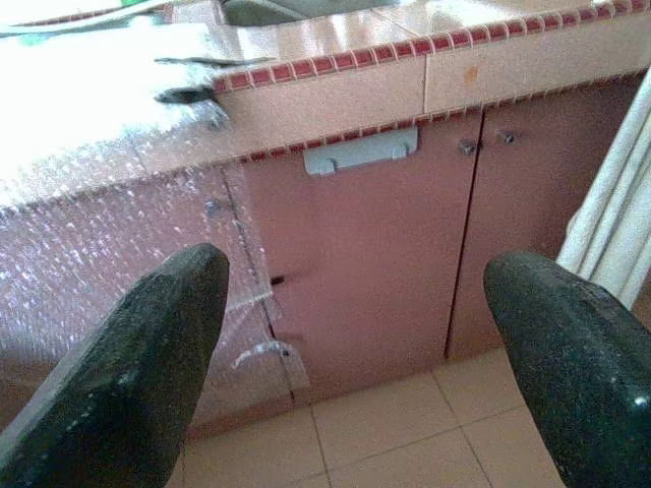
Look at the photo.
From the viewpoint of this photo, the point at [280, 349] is 67.7cm away.
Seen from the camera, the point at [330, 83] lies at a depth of 36.6cm.
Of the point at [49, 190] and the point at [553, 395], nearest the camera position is the point at [553, 395].
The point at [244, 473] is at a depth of 80.8cm.
